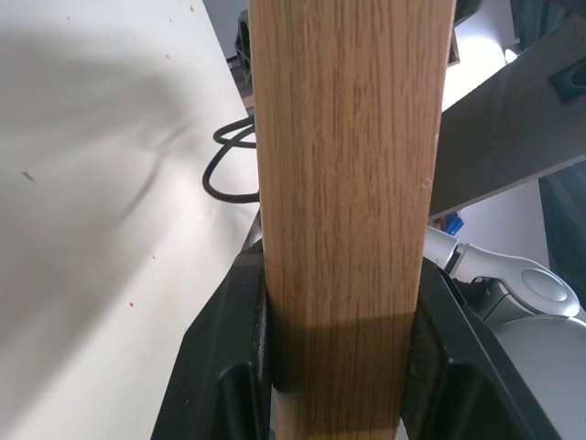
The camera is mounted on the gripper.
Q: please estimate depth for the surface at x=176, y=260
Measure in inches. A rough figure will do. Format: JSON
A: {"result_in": 11}
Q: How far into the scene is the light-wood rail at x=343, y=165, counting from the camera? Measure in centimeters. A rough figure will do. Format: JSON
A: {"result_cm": 6}
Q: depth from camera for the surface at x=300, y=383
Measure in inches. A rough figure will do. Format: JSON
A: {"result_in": 3}
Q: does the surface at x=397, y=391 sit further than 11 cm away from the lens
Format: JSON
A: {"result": false}
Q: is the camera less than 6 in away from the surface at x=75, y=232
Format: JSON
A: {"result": false}
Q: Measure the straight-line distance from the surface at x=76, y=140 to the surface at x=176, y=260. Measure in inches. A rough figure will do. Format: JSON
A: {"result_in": 4}
